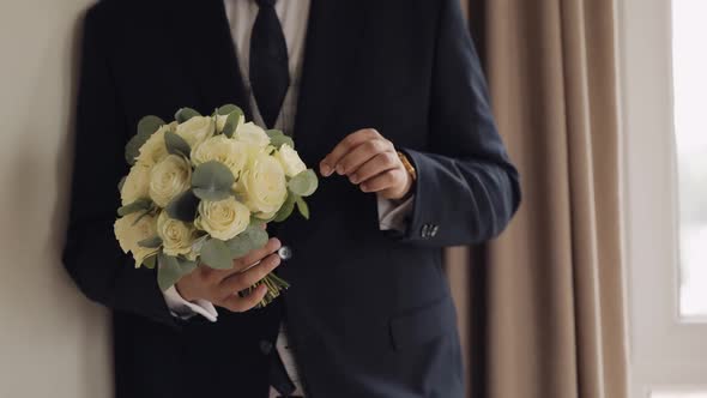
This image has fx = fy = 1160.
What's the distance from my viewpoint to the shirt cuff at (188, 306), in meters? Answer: 1.58 meters
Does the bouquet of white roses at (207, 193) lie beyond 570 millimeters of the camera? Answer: yes
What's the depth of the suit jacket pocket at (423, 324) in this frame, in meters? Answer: 1.61 meters
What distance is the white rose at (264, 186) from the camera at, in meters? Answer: 1.36 meters
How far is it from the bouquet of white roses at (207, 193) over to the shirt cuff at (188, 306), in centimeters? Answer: 29 centimeters
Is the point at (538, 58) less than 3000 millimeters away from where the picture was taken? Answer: yes
